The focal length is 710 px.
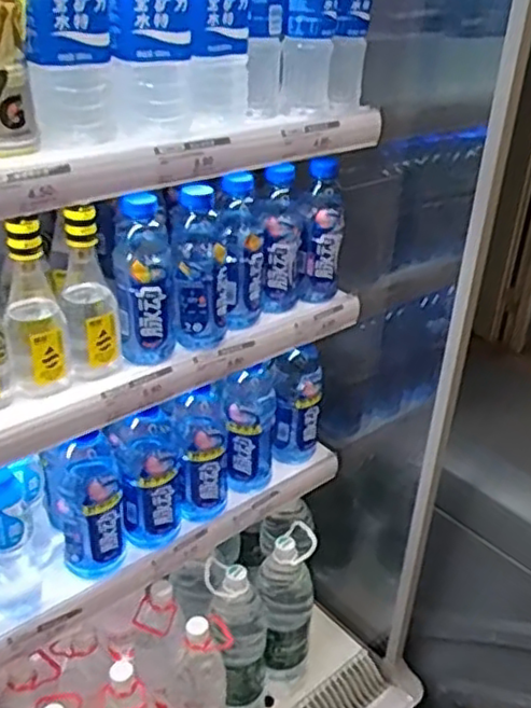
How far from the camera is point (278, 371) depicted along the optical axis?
113.8 cm

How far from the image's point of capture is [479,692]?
1256 millimetres

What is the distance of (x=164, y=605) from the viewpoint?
1.112 metres

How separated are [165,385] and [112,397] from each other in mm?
82

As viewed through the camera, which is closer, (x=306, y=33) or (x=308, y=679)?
(x=306, y=33)

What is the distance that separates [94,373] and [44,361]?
105 mm

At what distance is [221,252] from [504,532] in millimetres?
638

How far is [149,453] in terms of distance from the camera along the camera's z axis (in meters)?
0.996

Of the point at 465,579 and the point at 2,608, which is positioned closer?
the point at 2,608

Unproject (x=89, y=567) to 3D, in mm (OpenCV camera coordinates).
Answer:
(-246, 299, 1003)

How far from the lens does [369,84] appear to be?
96.6 centimetres

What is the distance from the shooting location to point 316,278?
3.512 feet

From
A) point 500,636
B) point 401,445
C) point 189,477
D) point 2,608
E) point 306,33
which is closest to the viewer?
point 306,33

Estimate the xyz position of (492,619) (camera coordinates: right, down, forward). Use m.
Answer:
(0.389, 0.453, 1.215)

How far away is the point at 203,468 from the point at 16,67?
1.972ft

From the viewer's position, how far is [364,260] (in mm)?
1112

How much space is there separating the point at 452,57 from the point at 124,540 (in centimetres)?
100.5

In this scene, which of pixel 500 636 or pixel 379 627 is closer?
pixel 500 636

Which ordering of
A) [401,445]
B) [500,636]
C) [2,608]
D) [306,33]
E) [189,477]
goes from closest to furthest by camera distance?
[306,33] → [2,608] → [189,477] → [500,636] → [401,445]

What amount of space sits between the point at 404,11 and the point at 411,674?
113.4cm

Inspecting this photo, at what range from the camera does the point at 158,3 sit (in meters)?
0.709

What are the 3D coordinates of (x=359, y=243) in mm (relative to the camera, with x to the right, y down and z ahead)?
(146, -173, 1104)

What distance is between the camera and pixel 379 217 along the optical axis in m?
1.113
